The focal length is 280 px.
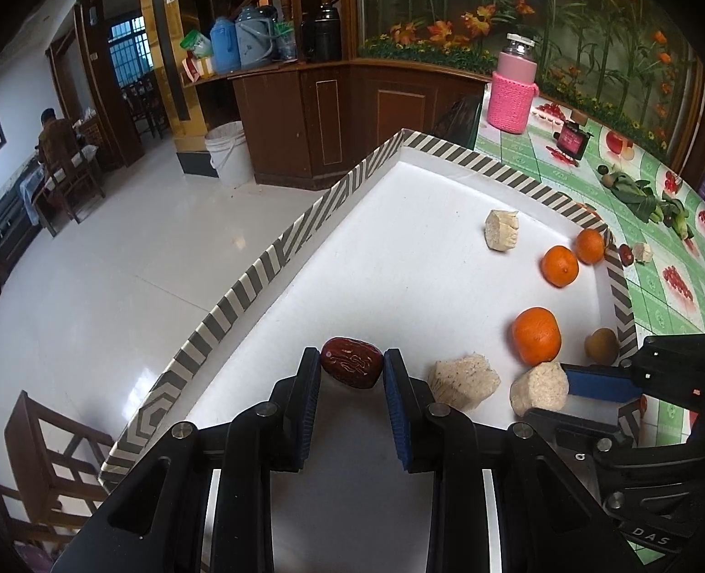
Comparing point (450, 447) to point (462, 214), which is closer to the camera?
point (450, 447)

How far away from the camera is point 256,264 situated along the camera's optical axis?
0.408 ft

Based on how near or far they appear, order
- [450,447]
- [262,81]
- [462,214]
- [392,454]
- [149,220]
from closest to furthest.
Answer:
[450,447] → [392,454] → [462,214] → [262,81] → [149,220]

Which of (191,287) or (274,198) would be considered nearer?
(191,287)

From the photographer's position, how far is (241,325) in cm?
13.2

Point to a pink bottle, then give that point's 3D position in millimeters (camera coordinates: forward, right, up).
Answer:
(513, 91), at (320, 264, 320)

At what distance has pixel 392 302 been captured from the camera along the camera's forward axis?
0.159m

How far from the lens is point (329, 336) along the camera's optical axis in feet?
0.470

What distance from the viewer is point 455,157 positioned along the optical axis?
22.7 cm

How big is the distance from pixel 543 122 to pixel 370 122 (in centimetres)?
100.3

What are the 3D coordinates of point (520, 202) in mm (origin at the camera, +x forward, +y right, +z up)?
(218, 155, 78)

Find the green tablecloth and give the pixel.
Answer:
(650, 285)

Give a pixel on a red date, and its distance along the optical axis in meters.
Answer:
[352, 363], 0.113 meters

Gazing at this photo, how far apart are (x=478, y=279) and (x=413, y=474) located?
4.97 inches

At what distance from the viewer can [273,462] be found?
0.065 m

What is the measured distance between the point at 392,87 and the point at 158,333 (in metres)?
1.529

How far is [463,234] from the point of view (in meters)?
0.198

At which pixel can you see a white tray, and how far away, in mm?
[400, 267], 174 mm

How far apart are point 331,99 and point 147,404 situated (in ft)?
4.735

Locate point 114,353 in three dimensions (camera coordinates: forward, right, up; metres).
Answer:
(0.926, -1.103, -0.307)

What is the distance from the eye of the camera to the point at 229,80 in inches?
42.55
